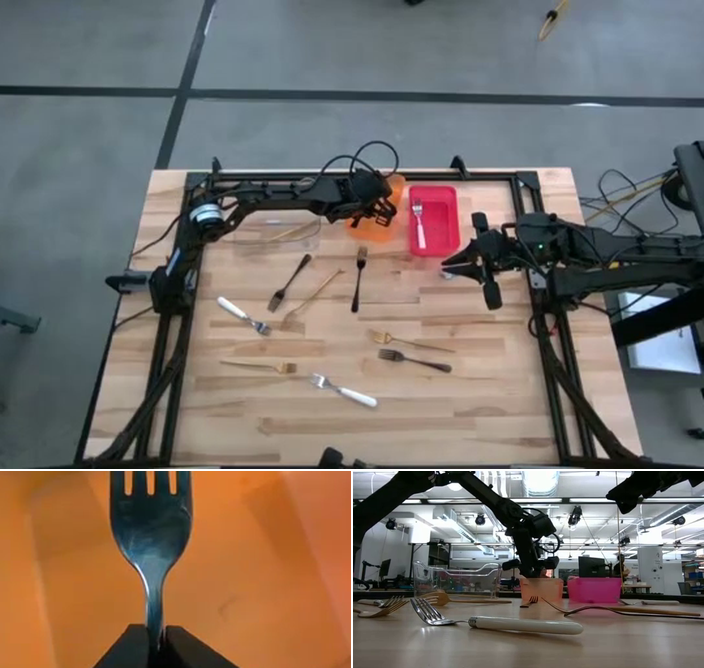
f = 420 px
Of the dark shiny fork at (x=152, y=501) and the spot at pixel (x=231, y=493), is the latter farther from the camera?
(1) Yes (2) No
(1)
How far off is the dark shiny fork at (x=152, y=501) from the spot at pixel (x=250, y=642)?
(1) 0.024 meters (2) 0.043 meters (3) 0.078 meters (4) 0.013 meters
(3)
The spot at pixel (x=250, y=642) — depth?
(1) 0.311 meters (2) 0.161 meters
(2)
